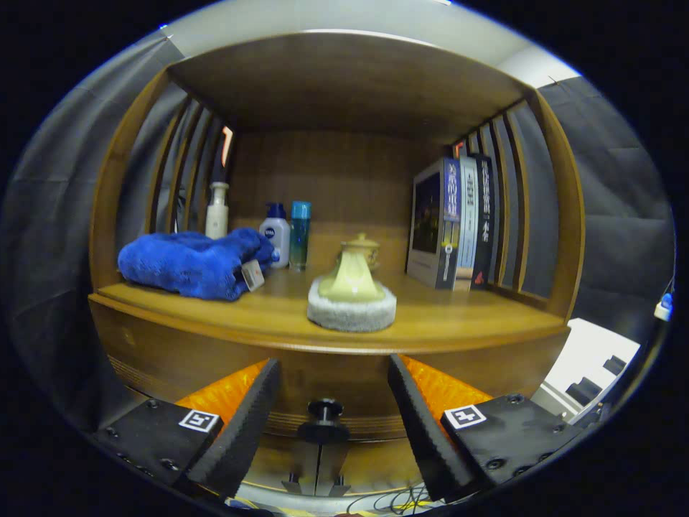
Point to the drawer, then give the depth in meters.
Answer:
(329,392), 0.148 meters

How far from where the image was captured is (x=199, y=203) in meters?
0.402

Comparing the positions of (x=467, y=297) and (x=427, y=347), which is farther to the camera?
(x=467, y=297)

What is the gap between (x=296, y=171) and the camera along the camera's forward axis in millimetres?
537

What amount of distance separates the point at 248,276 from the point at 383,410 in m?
0.229

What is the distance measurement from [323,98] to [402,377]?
51.7cm

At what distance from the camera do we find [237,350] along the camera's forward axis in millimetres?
144

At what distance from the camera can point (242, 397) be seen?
0.287 feet

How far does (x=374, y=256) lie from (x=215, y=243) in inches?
12.28

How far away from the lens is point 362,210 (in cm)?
55.3

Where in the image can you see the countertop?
(443, 319)

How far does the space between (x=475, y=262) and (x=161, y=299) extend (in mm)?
459

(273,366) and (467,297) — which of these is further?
(467,297)

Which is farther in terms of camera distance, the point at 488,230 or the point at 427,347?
the point at 488,230

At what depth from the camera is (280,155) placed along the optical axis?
0.531 m

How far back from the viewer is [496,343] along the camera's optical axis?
0.162m

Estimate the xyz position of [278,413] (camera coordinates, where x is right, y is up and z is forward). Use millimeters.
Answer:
(-54, -147, 148)

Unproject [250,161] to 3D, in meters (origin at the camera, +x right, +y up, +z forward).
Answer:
(-0.239, 0.292, 0.528)

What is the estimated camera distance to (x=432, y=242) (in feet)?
1.336
